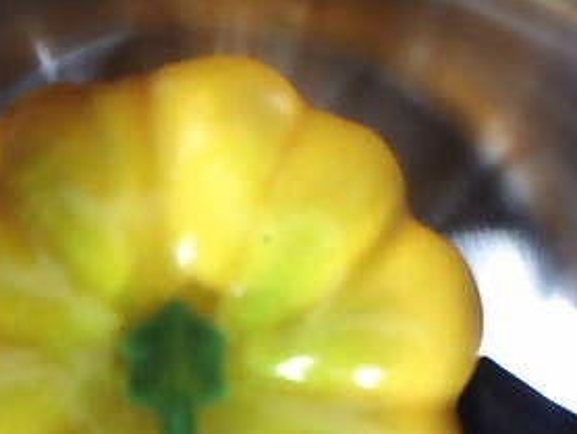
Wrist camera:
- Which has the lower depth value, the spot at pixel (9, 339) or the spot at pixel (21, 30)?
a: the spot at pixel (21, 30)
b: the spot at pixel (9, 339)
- b
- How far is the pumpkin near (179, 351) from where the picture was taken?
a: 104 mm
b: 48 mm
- a
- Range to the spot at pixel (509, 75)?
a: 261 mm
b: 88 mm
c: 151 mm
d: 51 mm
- c
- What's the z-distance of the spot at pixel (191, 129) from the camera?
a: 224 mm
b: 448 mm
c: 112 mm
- c
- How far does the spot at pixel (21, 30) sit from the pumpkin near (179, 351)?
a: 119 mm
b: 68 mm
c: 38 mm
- b
